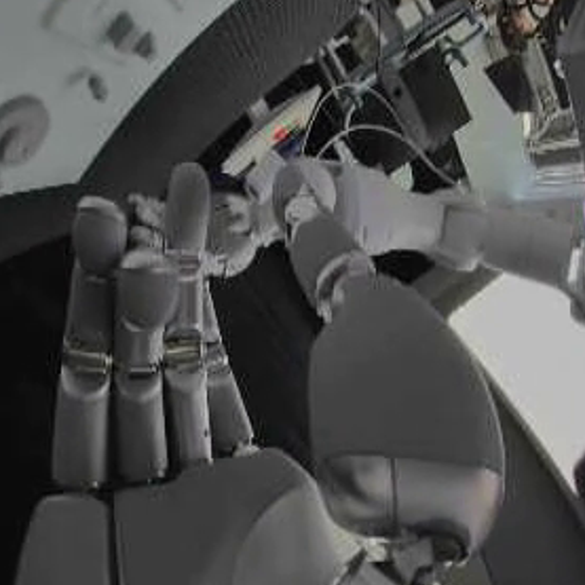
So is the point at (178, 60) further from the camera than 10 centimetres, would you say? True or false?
True.
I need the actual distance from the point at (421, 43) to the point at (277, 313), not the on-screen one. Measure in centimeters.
171.4 centimetres.
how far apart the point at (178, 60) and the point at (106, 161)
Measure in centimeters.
15.8 centimetres.
